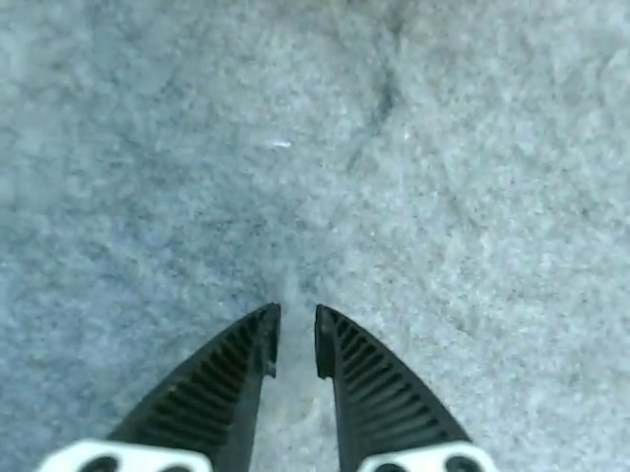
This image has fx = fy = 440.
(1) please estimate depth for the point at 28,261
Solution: 11.8 cm, roughly.
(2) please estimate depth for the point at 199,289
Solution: 12.6 cm, roughly.
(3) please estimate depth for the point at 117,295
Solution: 12.2 cm, roughly.
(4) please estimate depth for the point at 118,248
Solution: 12.3 cm, roughly.
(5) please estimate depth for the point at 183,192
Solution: 12.7 cm, roughly.
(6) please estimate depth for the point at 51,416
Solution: 11.7 cm, roughly.
